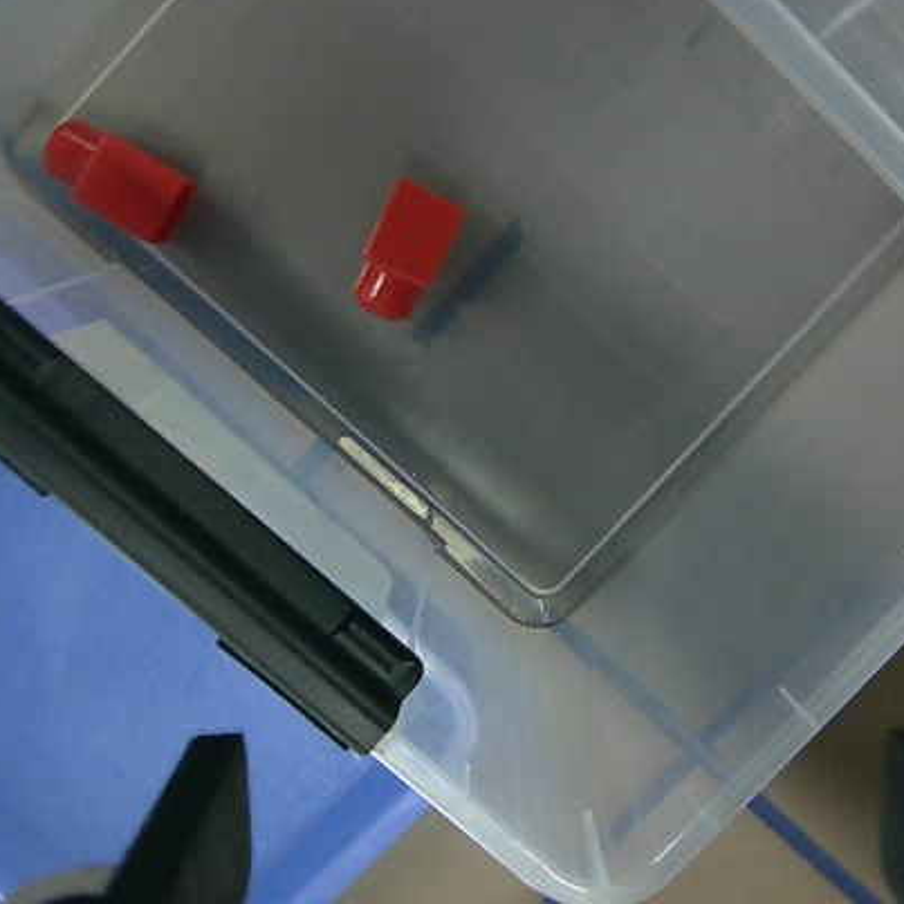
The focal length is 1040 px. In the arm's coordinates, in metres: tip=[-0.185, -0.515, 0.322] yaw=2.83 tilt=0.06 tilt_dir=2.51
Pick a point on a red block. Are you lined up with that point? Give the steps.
Red block: pixel (113, 176)
Where the gripper would land: (474, 407)
Gap right in the picture ≈ -0.148 m
Gap up in the picture ≈ 0.104 m
Picture right, in the arm's axes = (cos(yaw), sin(yaw)) = (cos(2.83), sin(2.83)) = (-0.952, 0.307)
Picture up, in the arm's axes = (-sin(yaw), cos(yaw)) = (-0.307, -0.952)
Move = gap right × picture right + gap up × picture up = -0.148 × (-0.952, 0.307) + 0.104 × (-0.307, -0.952) = (0.109, -0.144) m
Target = tip + move = (-0.185, -0.515) + (0.109, -0.144) = (-0.076, -0.659) m
Distance to move = √(0.109² + (-0.144)²) = 0.181 m
Lined up (within 0.02 m)? 0.181 ≥ 0.02, so no
